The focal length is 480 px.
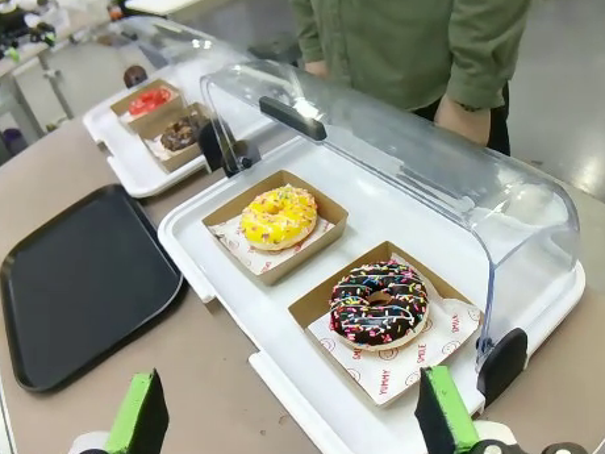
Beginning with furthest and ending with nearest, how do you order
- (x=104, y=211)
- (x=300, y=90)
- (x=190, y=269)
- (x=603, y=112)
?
(x=603, y=112) → (x=104, y=211) → (x=190, y=269) → (x=300, y=90)

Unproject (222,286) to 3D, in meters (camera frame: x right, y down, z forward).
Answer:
(-0.093, 0.069, 0.548)

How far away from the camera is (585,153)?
5.891ft

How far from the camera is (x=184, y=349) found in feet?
1.636

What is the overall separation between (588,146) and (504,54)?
1.611m

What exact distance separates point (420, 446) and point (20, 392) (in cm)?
47.2

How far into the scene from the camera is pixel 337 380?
0.425 metres

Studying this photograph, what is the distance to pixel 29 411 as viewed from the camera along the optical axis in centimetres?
47.4

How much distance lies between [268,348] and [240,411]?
0.235 feet

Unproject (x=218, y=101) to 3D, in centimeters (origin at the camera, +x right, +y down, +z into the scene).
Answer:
(-11.0, -16.3, 60.3)

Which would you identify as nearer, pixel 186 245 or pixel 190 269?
pixel 190 269

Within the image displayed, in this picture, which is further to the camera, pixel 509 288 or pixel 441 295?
pixel 441 295

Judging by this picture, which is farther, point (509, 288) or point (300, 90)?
point (300, 90)

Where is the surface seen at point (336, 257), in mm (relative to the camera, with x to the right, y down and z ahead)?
(38, 34, 539)

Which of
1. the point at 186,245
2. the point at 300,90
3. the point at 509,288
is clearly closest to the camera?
the point at 509,288

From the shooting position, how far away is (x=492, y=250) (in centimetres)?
28.3

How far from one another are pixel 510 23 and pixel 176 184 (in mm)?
546

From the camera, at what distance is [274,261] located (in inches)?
21.81

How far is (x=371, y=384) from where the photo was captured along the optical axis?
407 millimetres

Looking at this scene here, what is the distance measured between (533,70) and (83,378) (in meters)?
2.656

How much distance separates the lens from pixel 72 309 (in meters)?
0.584

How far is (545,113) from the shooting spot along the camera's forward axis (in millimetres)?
2054

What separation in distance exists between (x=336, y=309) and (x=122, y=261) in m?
0.343
